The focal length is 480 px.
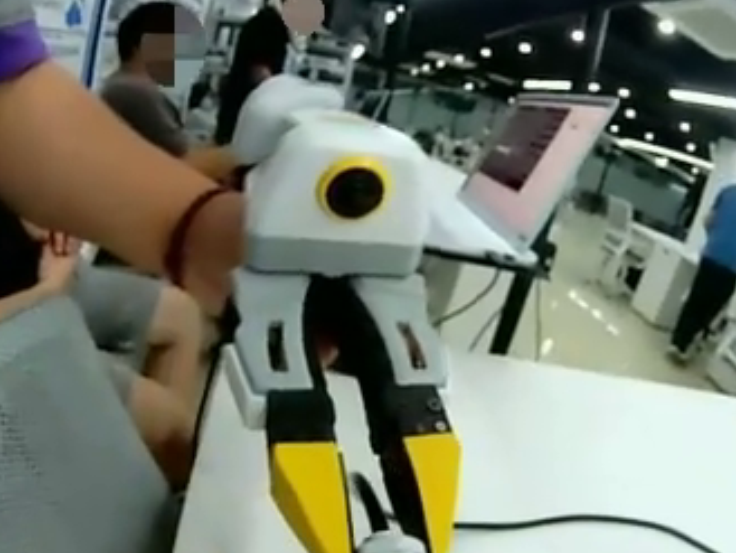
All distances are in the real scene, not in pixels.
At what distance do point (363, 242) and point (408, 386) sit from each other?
0.205ft

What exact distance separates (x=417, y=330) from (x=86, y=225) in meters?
0.222

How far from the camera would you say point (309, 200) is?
0.186 m

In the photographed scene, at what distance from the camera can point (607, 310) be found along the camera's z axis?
3.667 meters

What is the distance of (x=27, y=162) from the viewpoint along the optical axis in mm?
248

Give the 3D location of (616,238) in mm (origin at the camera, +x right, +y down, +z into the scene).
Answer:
(2297, -435, 4001)

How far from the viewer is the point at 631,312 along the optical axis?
382.5 centimetres

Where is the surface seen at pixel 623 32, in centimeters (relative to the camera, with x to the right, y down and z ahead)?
(235.0, -240.5, 358.0)

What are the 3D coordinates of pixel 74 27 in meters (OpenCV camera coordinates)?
(-1.301, -1.221, 1.666)

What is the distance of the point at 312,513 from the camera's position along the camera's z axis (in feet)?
0.429

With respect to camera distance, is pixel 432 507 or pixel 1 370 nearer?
pixel 432 507

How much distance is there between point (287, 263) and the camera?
0.650ft

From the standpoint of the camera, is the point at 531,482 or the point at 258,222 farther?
the point at 531,482

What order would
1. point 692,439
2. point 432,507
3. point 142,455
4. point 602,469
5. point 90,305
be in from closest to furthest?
1. point 432,507
2. point 142,455
3. point 602,469
4. point 692,439
5. point 90,305

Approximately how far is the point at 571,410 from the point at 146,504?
0.506 m

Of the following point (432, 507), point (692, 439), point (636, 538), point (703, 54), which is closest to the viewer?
point (432, 507)

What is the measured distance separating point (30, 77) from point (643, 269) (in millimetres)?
4382

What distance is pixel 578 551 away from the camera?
0.330 metres

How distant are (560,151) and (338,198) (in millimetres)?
517

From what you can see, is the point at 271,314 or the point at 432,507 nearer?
the point at 432,507

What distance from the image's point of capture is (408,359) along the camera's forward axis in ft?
0.619

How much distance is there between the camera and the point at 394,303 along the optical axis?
8.13 inches

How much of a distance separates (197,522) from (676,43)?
4.834 meters
